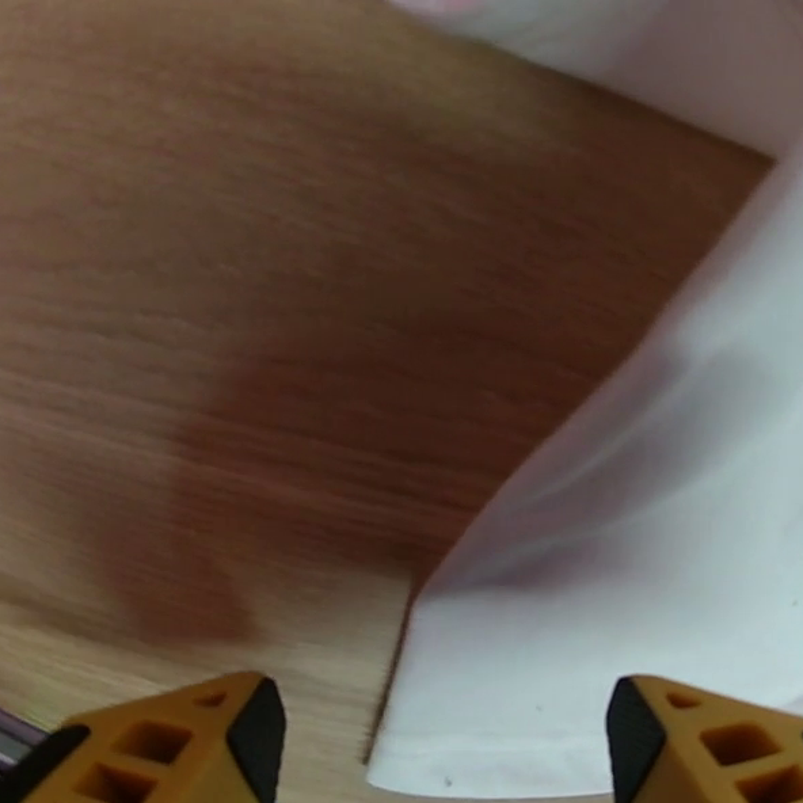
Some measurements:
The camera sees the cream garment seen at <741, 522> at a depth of eleven centimetres.
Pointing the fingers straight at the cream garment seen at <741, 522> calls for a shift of seven centimetres right and one centimetre up.
